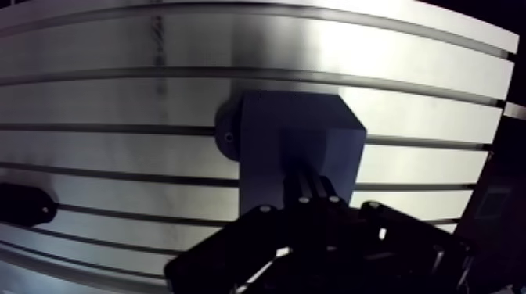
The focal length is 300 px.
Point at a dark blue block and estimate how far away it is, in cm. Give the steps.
Position in the image: (302, 129)
Opposite edges: (239, 152), (362, 152)
Size in the image = 362 - 239 = 123 px
Physical size ≈ 7.4 cm
Distance = focal length * physical size / size in the image = 300 * 7.4 / 123 = 18.0 cm
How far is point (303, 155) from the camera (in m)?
0.175
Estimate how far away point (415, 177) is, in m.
0.265
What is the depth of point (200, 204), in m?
0.282
